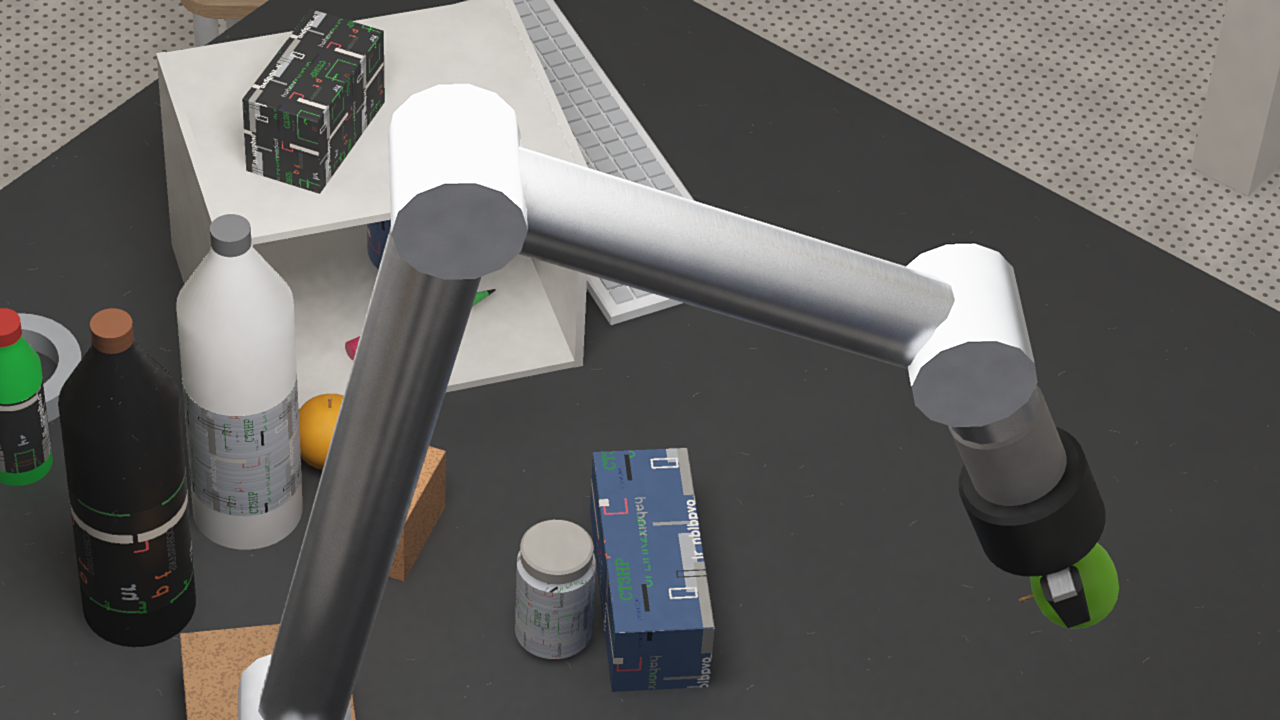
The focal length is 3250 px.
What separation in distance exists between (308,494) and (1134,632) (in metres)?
0.67

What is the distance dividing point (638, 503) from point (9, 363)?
1.651 feet

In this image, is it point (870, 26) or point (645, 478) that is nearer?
point (645, 478)

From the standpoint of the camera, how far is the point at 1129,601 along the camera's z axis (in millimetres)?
2596

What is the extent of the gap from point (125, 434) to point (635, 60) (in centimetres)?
84.2

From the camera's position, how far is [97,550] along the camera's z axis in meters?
2.44

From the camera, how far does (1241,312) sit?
9.295 feet

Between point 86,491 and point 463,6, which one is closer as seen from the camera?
point 86,491

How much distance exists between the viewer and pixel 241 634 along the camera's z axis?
2464 mm

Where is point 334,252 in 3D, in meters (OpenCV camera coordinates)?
(-0.265, -0.093, 2.824)

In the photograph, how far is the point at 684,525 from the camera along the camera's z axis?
8.316ft

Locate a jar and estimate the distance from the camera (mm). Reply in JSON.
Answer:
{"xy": [555, 589], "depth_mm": 2464}

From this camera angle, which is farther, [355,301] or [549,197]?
[355,301]

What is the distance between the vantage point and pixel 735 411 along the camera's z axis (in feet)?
8.93

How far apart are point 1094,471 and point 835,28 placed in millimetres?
1749

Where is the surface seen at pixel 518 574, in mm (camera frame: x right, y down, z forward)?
(-93, 163, 2481)

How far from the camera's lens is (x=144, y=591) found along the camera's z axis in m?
2.47

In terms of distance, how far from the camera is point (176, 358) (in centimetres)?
273.7
